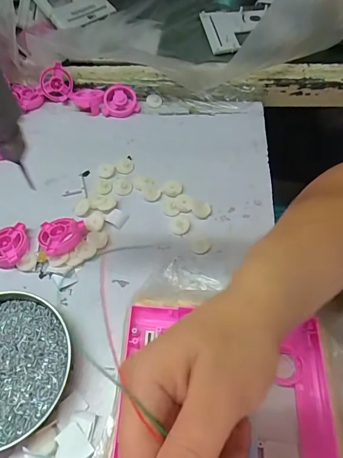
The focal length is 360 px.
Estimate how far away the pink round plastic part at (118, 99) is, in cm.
54.2
